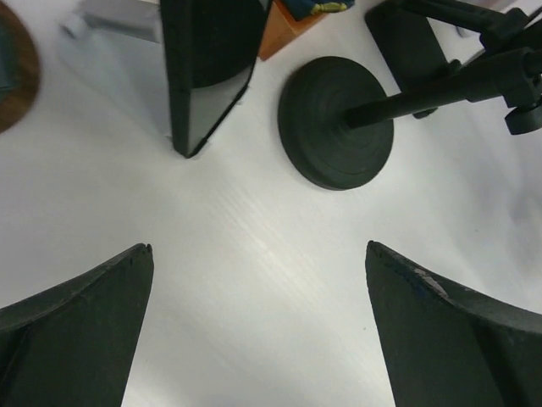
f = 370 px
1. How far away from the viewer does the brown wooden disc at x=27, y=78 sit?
0.209 metres or so.
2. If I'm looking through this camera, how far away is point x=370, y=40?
About 0.341 metres from the camera.
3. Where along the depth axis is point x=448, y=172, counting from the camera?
0.381 metres.
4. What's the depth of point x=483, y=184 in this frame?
Depth: 0.407 metres.
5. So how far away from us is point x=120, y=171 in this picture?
Looks like 0.234 metres.
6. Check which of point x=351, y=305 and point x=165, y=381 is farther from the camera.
Probably point x=351, y=305.
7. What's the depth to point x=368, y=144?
Roughly 0.311 metres.
